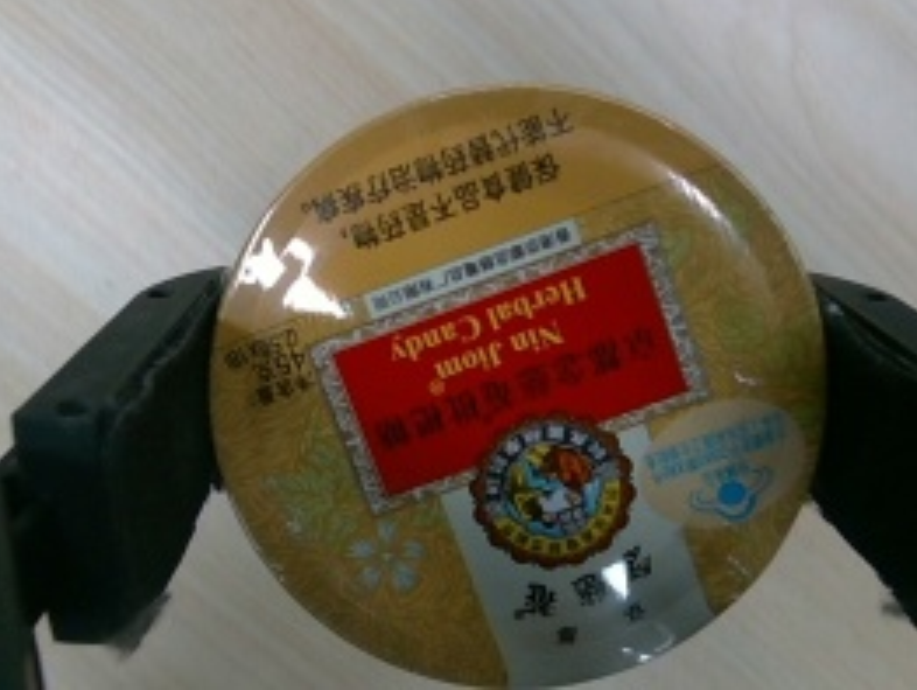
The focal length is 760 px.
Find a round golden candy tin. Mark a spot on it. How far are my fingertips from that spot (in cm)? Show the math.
Where the fingertips would meet: at (499, 313), depth ≈ 11.2 cm
Round golden candy tin: at (519, 330), depth ≈ 7.3 cm
Forward = object depth − fingertip depth = 7.3 − 11.2 = -3.9 cm
Right of the fingertips ≈ -0.1 cm
Down from the fingertips ≈ -0.1 cm
Distance = √(forward² + right² + down²) = √((-3.9)² + (-0.1)² + (-0.1)²) = 3.9 cm
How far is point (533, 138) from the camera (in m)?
0.072
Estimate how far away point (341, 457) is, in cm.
7.4
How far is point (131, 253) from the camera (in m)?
0.163
